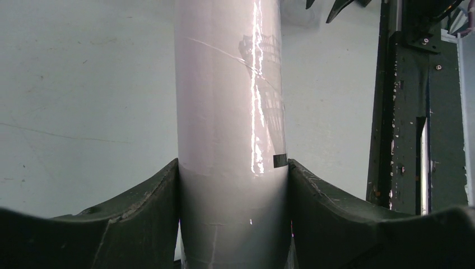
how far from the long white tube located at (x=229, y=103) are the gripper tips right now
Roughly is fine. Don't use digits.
two inches
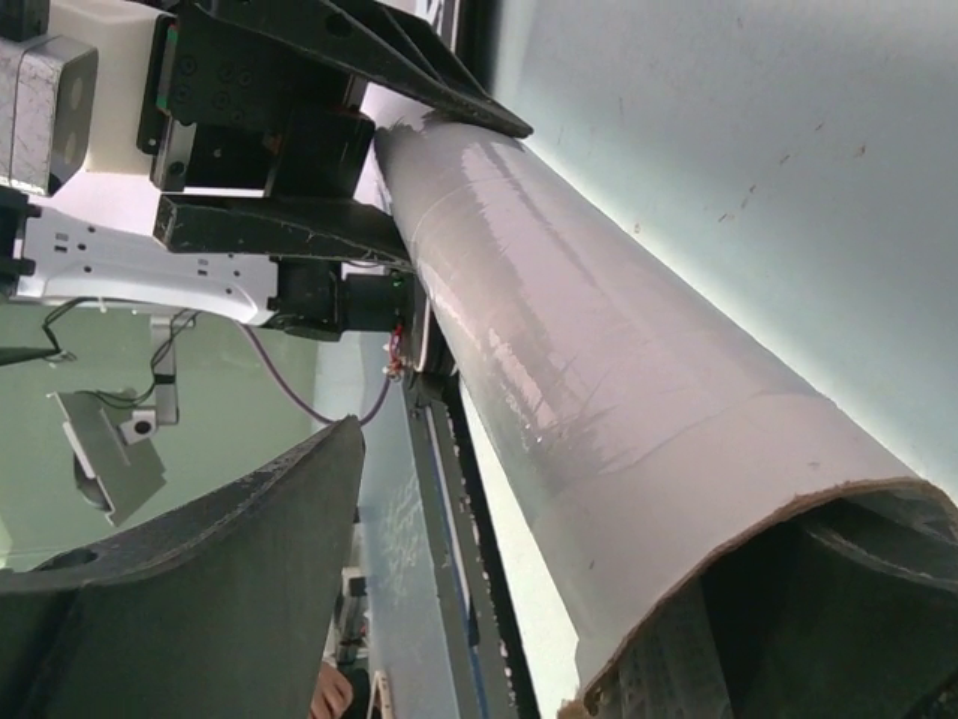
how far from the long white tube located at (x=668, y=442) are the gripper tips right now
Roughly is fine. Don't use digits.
two inches
